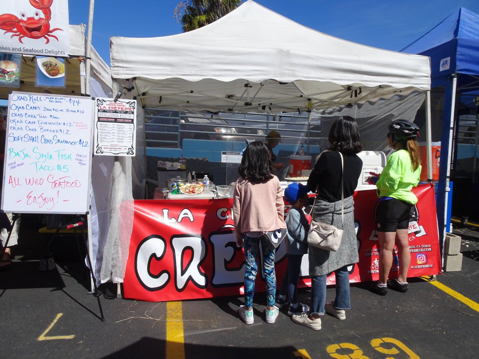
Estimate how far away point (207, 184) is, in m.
4.42
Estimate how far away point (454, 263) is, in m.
4.22
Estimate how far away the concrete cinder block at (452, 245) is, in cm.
416.0
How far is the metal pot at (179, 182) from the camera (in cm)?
462.9
